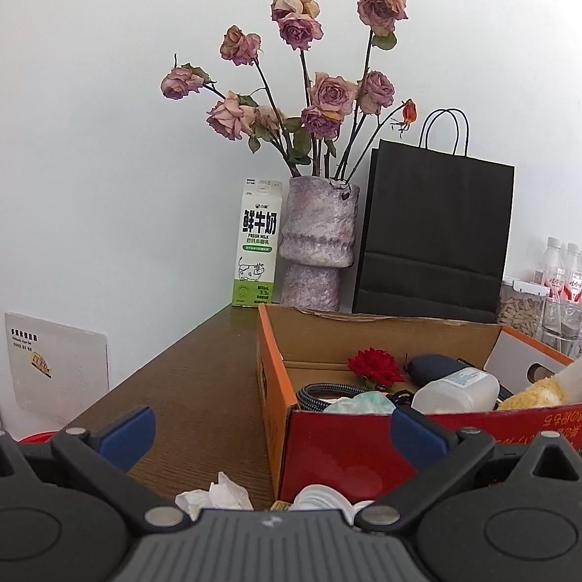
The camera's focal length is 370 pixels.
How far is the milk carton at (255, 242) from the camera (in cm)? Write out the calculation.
Real span ≈ 6.9 cm
Opposite edges: (238, 241), (277, 245)
Span in the image = √((277 − 238)² + (245 − 241)²) = 39 px
Depth = focal length × real span / span in the image = 370 × 6.9 / 39 = 65.5 cm
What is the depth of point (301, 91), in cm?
64.7
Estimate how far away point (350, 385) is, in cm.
34.8
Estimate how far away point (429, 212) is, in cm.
56.6
